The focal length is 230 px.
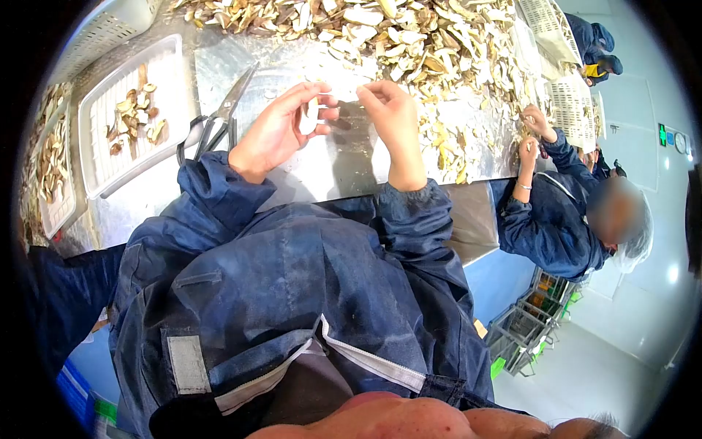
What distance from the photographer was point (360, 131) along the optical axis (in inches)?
14.71

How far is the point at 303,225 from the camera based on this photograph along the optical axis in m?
0.209

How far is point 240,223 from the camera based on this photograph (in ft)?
0.885

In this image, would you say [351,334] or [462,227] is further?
[462,227]

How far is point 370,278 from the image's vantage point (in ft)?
0.627

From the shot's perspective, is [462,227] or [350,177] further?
[462,227]

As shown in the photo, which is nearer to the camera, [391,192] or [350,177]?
[391,192]

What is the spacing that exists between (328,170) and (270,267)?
0.222 meters

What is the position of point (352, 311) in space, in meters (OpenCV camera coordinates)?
(-0.009, 0.073, 0.173)

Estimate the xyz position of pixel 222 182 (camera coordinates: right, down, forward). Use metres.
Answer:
(-0.154, -0.042, 0.207)

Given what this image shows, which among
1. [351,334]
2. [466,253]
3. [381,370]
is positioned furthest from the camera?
[466,253]

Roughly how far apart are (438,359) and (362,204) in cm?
35.3

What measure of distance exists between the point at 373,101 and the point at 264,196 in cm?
20.2

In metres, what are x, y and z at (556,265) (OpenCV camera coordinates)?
(0.625, 0.147, 0.518)

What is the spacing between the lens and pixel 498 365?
1.920 m

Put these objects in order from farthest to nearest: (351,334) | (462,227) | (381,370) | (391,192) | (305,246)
(462,227), (391,192), (305,246), (351,334), (381,370)

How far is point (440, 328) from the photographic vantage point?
0.207 metres

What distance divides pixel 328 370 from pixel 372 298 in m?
0.070

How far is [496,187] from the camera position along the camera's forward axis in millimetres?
753

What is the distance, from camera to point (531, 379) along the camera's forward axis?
1.697 metres

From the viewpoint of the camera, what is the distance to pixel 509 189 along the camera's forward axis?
2.617ft

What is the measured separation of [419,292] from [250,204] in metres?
0.237

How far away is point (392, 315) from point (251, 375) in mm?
121
